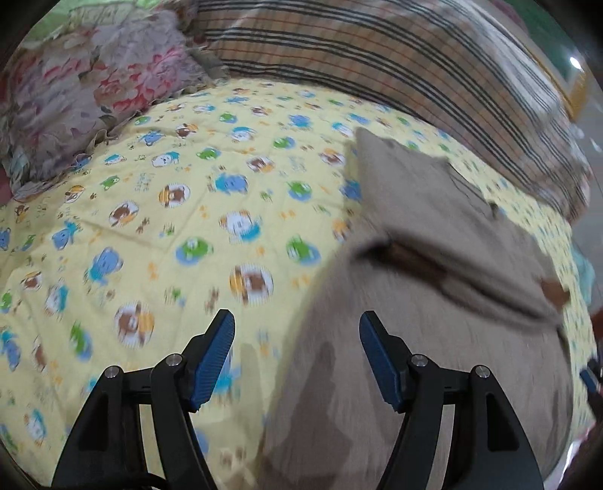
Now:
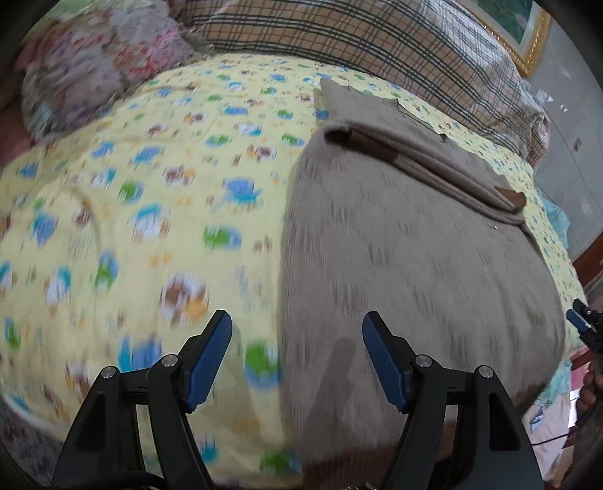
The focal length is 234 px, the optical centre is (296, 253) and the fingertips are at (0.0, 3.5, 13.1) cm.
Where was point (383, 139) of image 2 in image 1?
[432, 255]
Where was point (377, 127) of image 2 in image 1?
[426, 238]
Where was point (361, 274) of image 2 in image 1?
out of view
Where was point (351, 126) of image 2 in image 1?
[392, 237]
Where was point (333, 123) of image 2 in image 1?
[367, 235]
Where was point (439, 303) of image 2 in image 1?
out of view
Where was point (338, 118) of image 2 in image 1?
[375, 221]
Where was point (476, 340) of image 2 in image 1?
out of view
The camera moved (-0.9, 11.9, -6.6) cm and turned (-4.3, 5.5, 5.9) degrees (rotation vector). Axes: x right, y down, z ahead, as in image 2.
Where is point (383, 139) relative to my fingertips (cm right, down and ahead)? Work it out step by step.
In image 1: (432, 255)
Lens distortion: too large to triangulate
Depth by eye ≈ 24.7 cm
Right of the camera ≈ 10.5 cm
Down from the camera ≈ -13.9 cm
Offset = (right, down, depth) - fingertips = (10.5, -13.9, 24.7) - (0.0, 3.5, 13.1) = (10.5, -17.4, 11.6) cm
Would the fingertips close on that exact spot? no
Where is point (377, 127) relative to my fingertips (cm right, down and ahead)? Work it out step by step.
In image 1: (426, 238)
Lens distortion: too large to triangulate
Depth by eye ≈ 24.3 cm
Right of the camera ≈ 9.8 cm
Down from the camera ≈ -15.3 cm
Offset = (right, down, depth) - fingertips = (9.8, -15.3, 24.3) - (0.0, 3.5, 13.1) = (9.8, -18.8, 11.2) cm
Would the fingertips close on that exact spot? no
